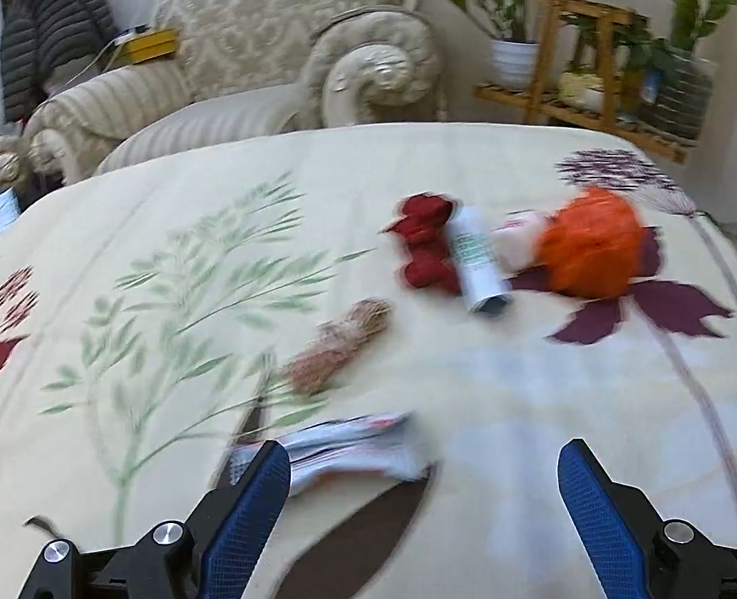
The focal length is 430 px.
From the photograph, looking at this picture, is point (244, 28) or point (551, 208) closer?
point (551, 208)

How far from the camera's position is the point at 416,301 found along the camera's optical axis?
21.0 centimetres

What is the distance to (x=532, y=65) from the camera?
34.65 inches

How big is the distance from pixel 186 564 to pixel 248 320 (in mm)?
158

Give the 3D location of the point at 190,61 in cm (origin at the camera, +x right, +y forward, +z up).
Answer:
(-73.5, 140.5, 94.9)

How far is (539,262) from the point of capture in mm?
213

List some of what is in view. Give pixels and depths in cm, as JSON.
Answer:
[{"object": "orange plastic bag", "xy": [594, 244], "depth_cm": 18.3}, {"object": "white tube", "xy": [480, 269], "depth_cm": 20.7}, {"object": "ornate cream armchair", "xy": [286, 58], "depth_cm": 136.2}, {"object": "floral tablecloth", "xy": [494, 417], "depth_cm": 15.7}, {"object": "crumpled paper wrapper", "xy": [349, 448], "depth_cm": 14.2}]

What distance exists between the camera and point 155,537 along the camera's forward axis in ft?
0.223

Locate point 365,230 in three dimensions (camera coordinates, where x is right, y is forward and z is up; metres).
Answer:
(-0.003, 0.265, 0.043)

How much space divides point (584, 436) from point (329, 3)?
5.203ft

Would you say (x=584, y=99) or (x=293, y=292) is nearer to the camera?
(x=293, y=292)

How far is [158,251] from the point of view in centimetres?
28.3

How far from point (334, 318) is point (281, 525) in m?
0.103

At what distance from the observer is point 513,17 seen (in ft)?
2.971

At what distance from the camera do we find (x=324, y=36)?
0.836 meters

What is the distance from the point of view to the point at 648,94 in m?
0.733

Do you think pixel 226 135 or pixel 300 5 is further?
pixel 300 5

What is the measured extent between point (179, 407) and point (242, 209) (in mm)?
175
